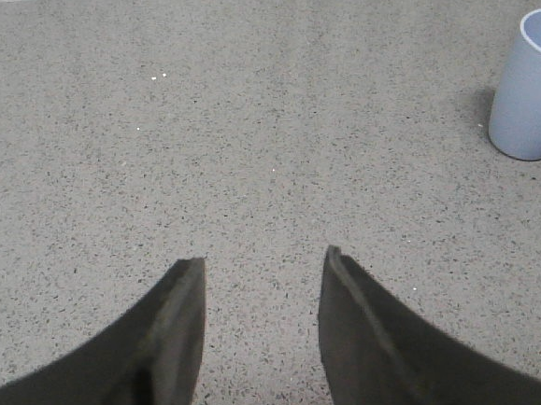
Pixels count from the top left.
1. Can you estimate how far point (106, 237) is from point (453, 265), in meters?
That's roughly 0.255 m.
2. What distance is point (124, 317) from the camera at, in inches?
Approximately 3.4 in.
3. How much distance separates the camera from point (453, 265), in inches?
The depth is 13.1 in.
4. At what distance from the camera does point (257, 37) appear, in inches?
Around 20.1 in.
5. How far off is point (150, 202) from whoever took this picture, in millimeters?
368 mm from the camera.
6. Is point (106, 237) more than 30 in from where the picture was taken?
No
